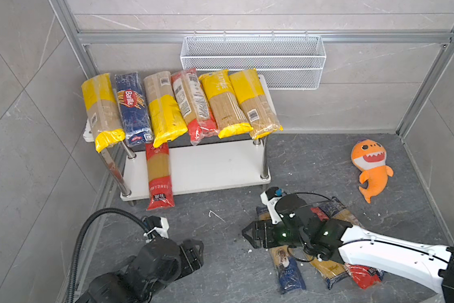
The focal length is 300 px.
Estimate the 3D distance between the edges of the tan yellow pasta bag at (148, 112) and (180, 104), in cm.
8.5
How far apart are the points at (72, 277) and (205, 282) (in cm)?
43.7
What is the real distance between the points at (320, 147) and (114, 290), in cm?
91.3
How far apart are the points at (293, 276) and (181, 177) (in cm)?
48.7
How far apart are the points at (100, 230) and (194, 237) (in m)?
0.317
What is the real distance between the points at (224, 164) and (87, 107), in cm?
46.8
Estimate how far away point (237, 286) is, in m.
0.842
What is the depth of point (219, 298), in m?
0.825
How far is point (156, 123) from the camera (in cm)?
73.0
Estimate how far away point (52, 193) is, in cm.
84.8
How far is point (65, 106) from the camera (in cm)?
89.8
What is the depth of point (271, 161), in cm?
114.0
